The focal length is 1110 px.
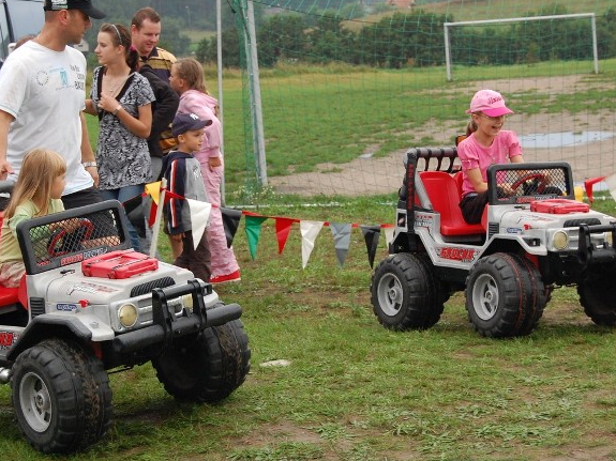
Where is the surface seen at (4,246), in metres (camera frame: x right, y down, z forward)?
(-1.56, 0.08, 5.69)

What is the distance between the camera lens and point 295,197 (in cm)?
1420

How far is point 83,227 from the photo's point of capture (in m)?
5.72

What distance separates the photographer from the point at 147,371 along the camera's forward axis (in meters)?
6.74

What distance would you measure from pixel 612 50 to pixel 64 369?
1509 cm

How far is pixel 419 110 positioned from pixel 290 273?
30.5ft

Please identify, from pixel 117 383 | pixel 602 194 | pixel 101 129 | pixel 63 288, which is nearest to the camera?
pixel 63 288

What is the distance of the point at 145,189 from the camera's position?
8.01m

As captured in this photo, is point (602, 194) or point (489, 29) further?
point (489, 29)

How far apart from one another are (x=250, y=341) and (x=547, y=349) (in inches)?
77.5

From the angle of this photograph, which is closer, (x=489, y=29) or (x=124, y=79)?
(x=124, y=79)

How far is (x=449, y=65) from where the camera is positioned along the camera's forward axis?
54.4 feet

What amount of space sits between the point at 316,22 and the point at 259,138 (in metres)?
1.84

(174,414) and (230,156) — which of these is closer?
(174,414)

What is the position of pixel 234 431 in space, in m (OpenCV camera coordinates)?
(-0.37, 0.99, 5.49)

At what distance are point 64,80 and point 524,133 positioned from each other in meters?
13.4

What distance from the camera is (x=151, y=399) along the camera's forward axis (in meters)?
6.19

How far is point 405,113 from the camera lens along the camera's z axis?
64.6 ft

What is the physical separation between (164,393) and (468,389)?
1.70 meters

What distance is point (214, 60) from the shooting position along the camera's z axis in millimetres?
17292

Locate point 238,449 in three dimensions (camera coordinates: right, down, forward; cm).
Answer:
(-33, 103, 523)

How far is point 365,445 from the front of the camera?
5167mm

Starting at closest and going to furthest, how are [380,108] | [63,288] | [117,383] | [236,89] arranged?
1. [63,288]
2. [117,383]
3. [236,89]
4. [380,108]
